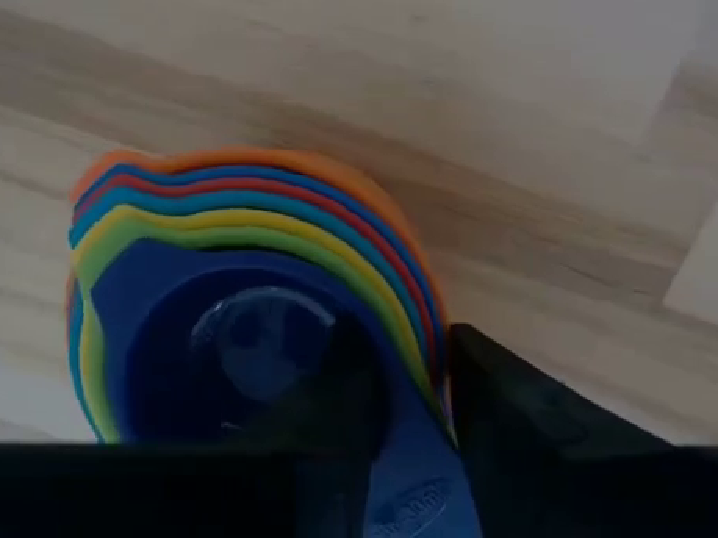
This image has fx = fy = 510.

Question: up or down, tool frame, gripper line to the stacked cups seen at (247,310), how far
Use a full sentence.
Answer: On the wrist cam picture, the stacked cups seen at (247,310) are away from where the fingers aim, vertically, by 0.9 cm up.

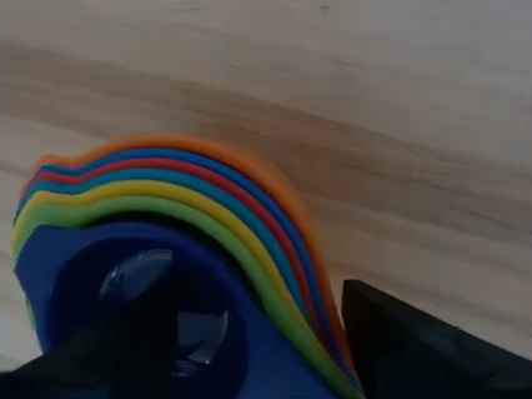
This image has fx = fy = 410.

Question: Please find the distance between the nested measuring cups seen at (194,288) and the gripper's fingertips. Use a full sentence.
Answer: The nested measuring cups seen at (194,288) is located 2.4 cm from the end effector's fingertips.

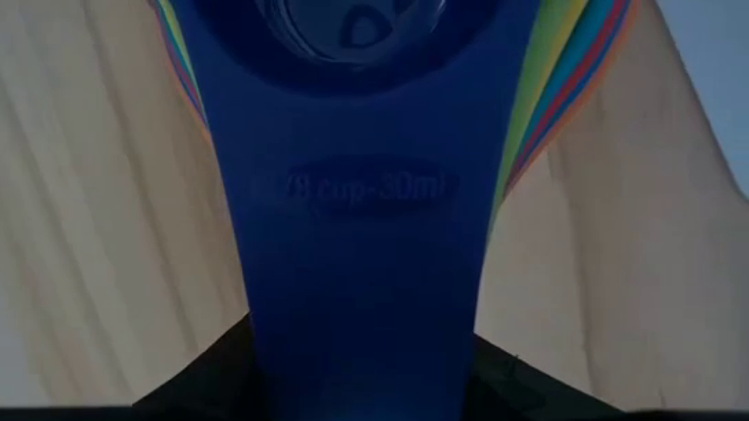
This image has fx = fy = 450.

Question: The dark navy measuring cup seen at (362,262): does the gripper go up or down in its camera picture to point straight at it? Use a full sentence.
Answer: In the camera picture, the vertical way to aim at the dark navy measuring cup seen at (362,262) is up.

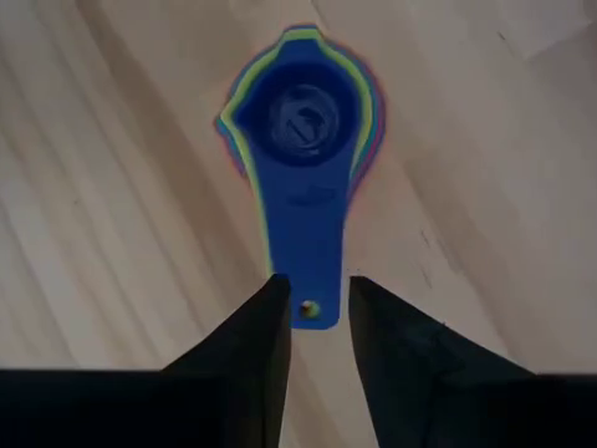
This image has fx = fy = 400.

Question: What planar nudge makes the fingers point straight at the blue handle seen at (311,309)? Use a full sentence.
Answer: Depth aside, aligning with the blue handle seen at (311,309) needs a move of 0.1 cm to the left and 4.5 cm down.

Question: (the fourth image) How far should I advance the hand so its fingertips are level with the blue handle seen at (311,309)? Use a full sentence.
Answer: The blue handle seen at (311,309) lies ahead of the gripper tips, along the gripper axis, by 6.7 cm.

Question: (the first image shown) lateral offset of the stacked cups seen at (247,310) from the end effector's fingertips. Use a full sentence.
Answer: The left-right offset of the stacked cups seen at (247,310) with respect to the end effector is 3.7 cm to the left.

